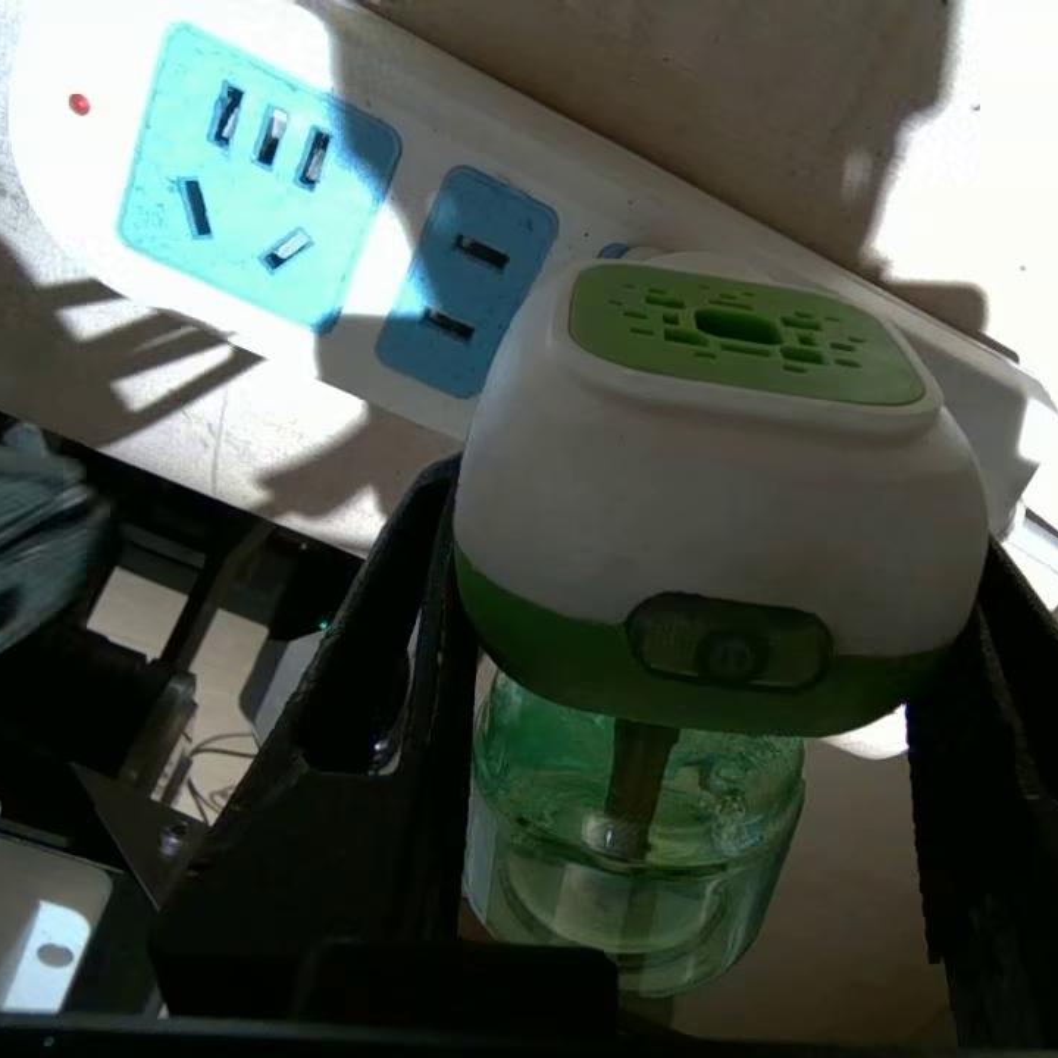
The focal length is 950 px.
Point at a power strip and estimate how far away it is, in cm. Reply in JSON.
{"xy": [293, 178], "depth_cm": 14.2}
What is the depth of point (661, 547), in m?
0.082
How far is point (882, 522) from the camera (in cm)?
8.3
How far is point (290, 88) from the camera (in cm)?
13.7
